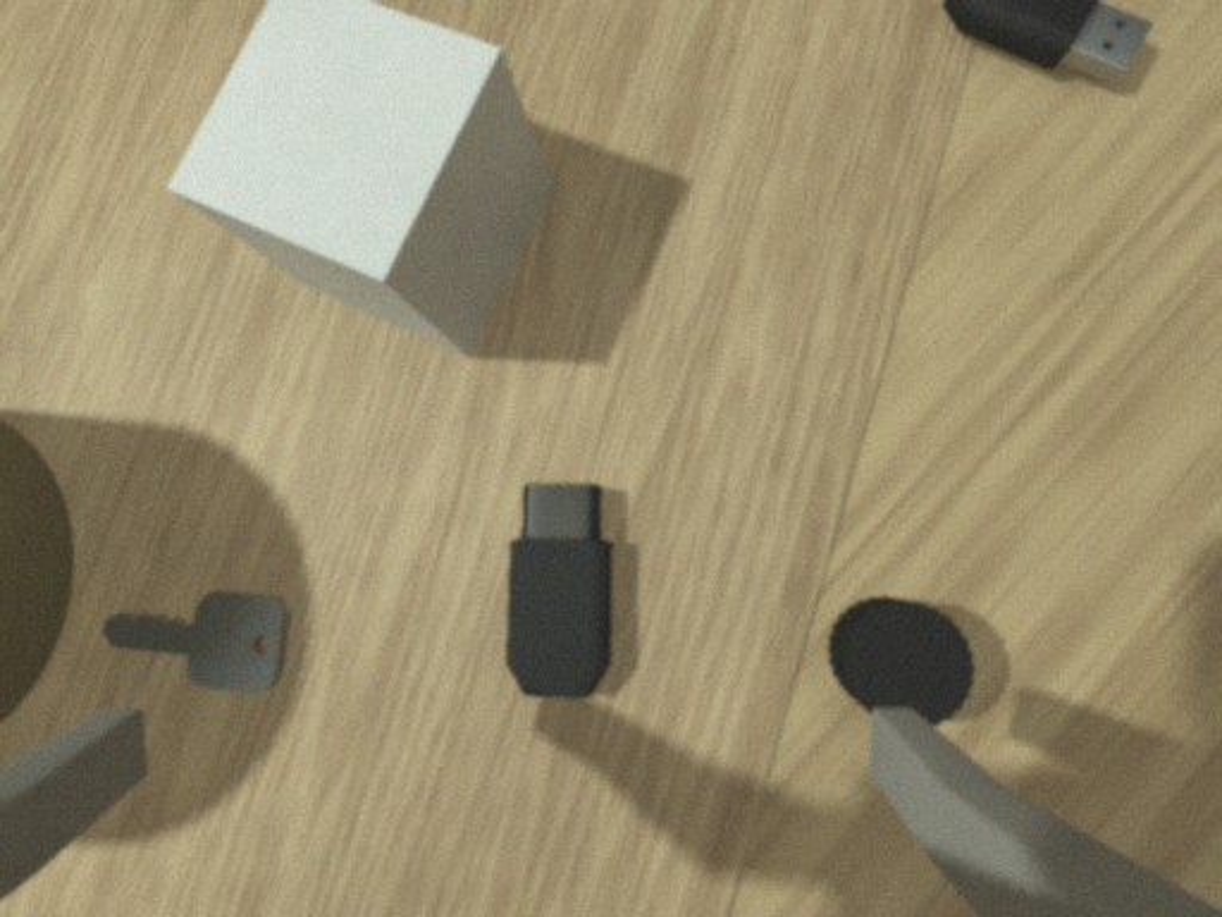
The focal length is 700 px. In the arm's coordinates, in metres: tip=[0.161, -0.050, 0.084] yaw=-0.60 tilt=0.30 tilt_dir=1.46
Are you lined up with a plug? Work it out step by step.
Plug: at (559, 593)
Going straight down, the gripper lands at: (572, 681)
Offset right in the picture ≈ -0.003 m
Offset up in the picture ≈ 0.016 m
Picture right, in the arm's axes = (cos(yaw), sin(yaw)) = (cos(-0.60), sin(-0.60)) = (0.825, -0.565)
Picture up, in the arm's axes = (-sin(yaw), cos(yaw)) = (0.565, 0.825)
Move = offset right × picture right + offset up × picture up = -0.003 × (0.825, -0.565) + 0.016 × (0.565, 0.825) = (0.007, 0.015) m
Target = tip + move = (0.161, -0.050) + (0.007, 0.015) = (0.168, -0.035) m
Distance to move = √(0.007² + 0.015²) = 0.017 m
Lined up (within 0.02 m)? 0.017 < 0.02, so yes
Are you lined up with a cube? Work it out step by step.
Cube: at (373, 163)
Going straight down, the gripper lands at: (572, 681)
Offset right in the picture ≈ -0.029 m
Offset up in the picture ≈ 0.090 m
Picture right, in the arm's axes = (cos(yaw), sin(yaw)) = (cos(-0.60), sin(-0.60)) = (0.825, -0.565)
Picture up, in the arm's axes = (-sin(yaw), cos(yaw)) = (0.565, 0.825)
Move = offset right × picture right + offset up × picture up = -0.029 × (0.825, -0.565) + 0.090 × (0.565, 0.825) = (0.027, 0.091) m
Target = tip + move = (0.161, -0.050) + (0.027, 0.091) = (0.188, 0.041) m
Distance to move = √(0.027² + 0.091²) = 0.095 m
Lined up (within 0.02 m)? 0.095 ≥ 0.02, so no
